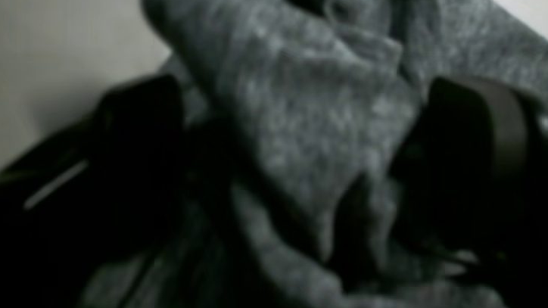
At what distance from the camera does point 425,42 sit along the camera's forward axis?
11.3cm

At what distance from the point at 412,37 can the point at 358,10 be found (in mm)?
17

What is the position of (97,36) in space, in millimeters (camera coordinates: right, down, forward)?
(-48, -32, 115)

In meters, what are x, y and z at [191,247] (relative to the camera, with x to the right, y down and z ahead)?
(-0.019, 0.022, 0.101)

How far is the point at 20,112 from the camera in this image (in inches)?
4.36

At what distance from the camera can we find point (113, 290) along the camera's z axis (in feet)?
0.327

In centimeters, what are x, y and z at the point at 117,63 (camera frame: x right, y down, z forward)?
(-4.2, -2.5, 11.5)

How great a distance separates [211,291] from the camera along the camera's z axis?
3.90 inches

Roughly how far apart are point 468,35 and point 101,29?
0.105 meters

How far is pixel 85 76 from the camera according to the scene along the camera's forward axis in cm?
11.4

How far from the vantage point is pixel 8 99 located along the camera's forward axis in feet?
0.363

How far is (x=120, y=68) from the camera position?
115 mm

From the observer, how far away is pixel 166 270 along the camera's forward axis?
100mm

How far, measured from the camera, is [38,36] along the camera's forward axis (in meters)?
0.112
